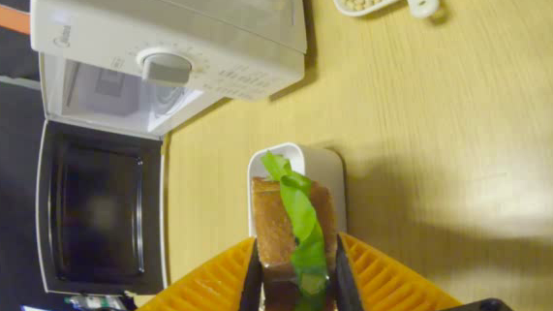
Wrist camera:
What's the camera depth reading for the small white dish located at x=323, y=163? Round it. Around 8 inches
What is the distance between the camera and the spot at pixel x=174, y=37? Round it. Around 7 inches
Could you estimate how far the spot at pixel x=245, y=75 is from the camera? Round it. Around 9 inches
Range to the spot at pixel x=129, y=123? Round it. Around 20 inches
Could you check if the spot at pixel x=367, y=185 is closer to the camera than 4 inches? No
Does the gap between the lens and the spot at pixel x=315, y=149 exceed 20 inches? No
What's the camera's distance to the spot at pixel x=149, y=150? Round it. Around 21 inches
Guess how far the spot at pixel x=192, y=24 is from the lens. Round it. Around 8 inches
